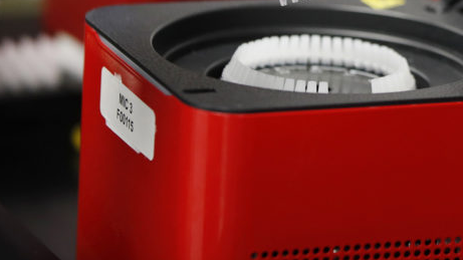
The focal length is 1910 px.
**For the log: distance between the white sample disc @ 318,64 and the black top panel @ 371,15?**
I'd say 4.5 centimeters.

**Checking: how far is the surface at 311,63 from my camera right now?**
Approximately 78.8 centimeters.

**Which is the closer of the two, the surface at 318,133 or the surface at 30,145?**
Looks like the surface at 318,133.

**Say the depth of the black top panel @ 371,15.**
Maybe 82.6 centimeters.

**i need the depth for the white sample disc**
Close to 79.1 centimeters.

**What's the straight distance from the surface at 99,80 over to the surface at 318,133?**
~11.8 centimeters

